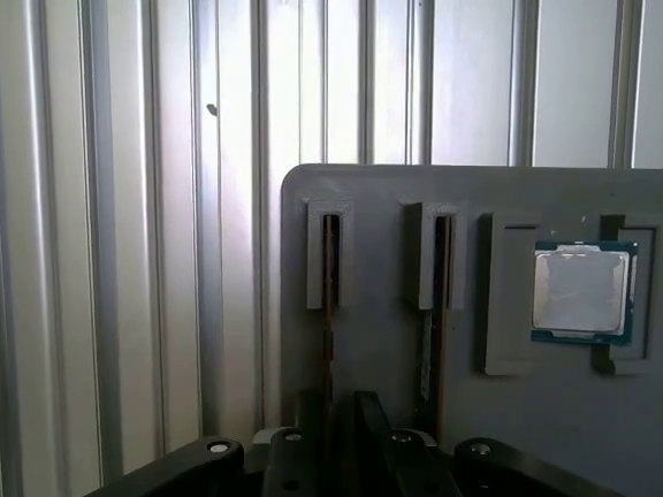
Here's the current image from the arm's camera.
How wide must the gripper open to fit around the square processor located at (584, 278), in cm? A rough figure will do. Approx. 3 centimetres
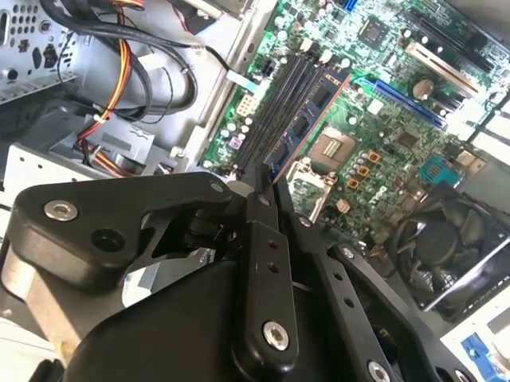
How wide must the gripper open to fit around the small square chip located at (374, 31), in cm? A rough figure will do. Approx. 2 centimetres
